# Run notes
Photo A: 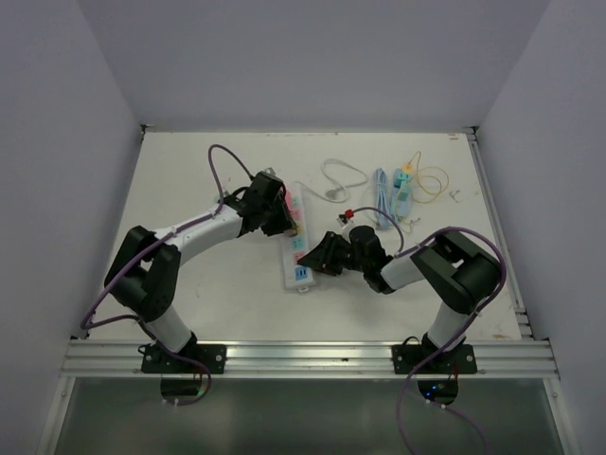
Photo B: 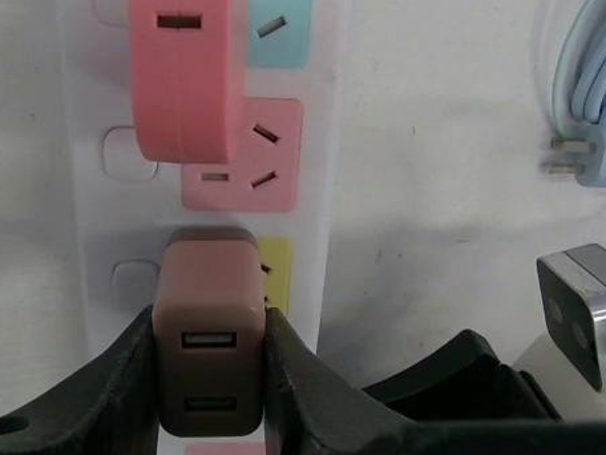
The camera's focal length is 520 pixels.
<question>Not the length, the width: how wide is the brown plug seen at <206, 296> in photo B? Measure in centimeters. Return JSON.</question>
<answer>{"estimate_cm": 2.5}</answer>
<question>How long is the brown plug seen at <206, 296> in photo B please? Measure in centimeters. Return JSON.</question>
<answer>{"estimate_cm": 5.5}</answer>
